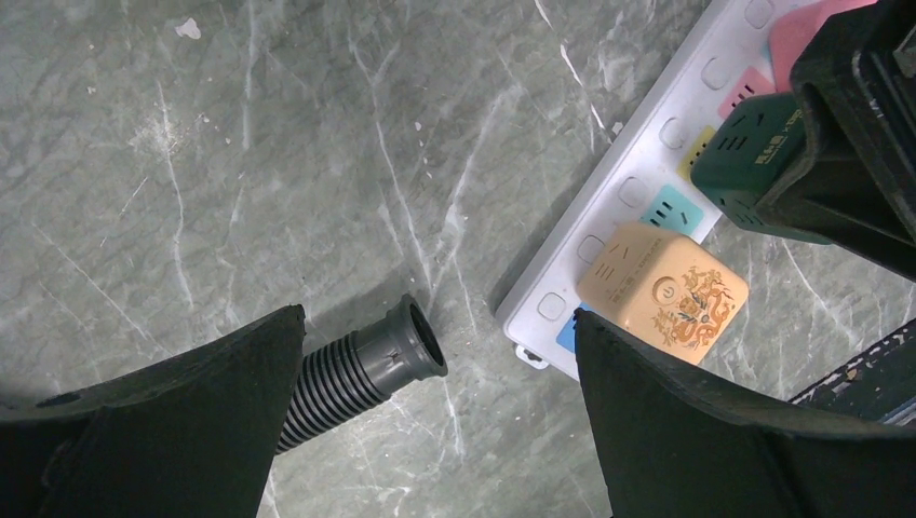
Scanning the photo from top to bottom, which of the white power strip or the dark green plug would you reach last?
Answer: the dark green plug
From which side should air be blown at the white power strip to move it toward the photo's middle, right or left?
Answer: right
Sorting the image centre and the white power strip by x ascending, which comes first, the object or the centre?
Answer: the centre
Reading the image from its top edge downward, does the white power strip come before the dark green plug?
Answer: yes
